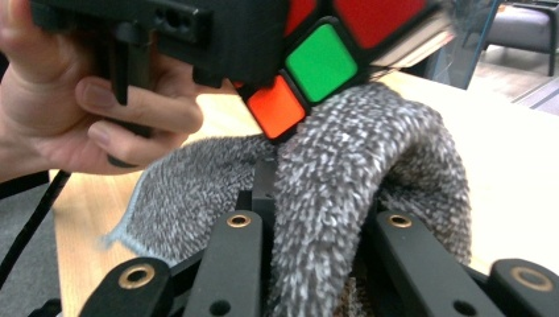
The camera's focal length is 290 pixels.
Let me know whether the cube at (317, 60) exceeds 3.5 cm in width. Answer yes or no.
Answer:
no
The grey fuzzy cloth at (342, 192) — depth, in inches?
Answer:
2.4
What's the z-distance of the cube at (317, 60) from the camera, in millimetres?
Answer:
73
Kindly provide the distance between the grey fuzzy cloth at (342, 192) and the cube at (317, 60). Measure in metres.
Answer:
0.035
